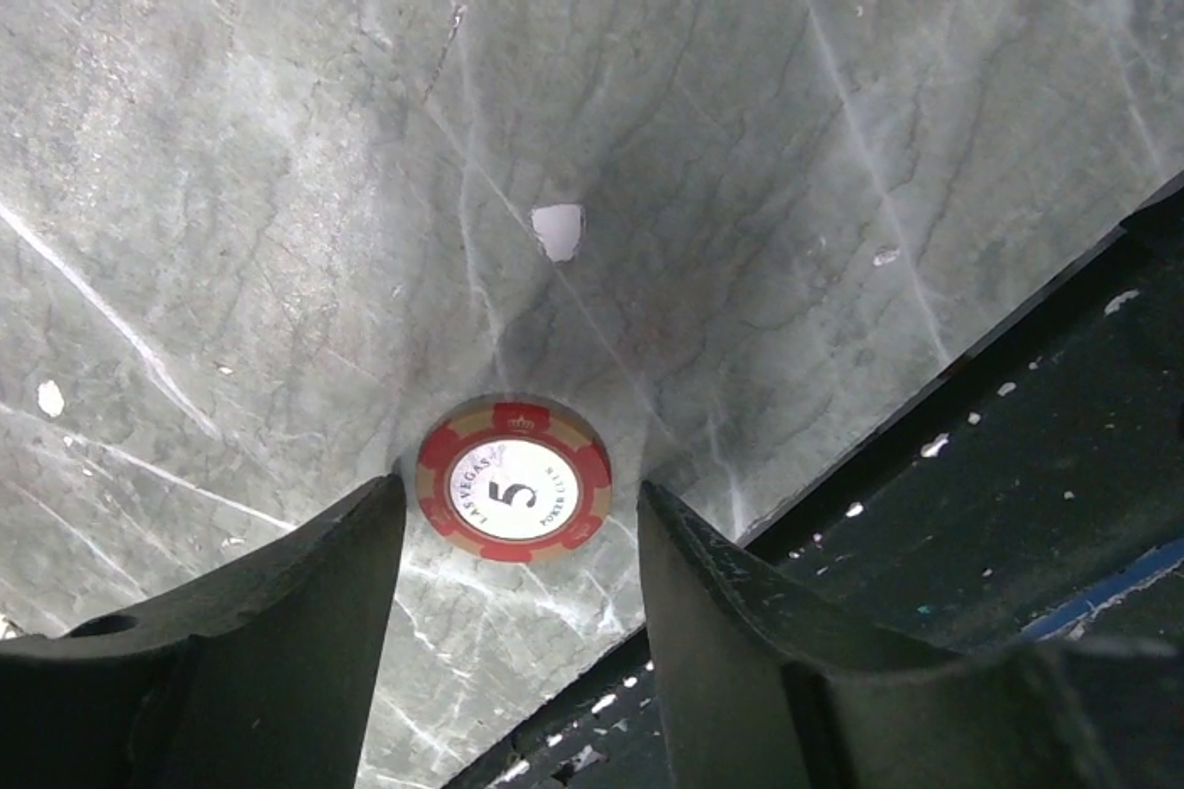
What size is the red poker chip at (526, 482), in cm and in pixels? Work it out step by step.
True size ≈ 3.9 cm
Edge pixels: (415, 482), (609, 482)
Apparent size = 609 - 415 = 194 px
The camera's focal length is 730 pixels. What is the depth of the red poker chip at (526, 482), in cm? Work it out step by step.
Distance = focal length · true size / apparent size = 730 · 3.9 / 194 = 14.7 cm
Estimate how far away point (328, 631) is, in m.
0.097
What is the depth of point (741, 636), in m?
0.072
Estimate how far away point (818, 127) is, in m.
0.111
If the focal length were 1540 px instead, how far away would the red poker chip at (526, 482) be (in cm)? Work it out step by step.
Distance = focal length · true size / apparent size = 1540 · 3.9 / 194 = 31.0 cm
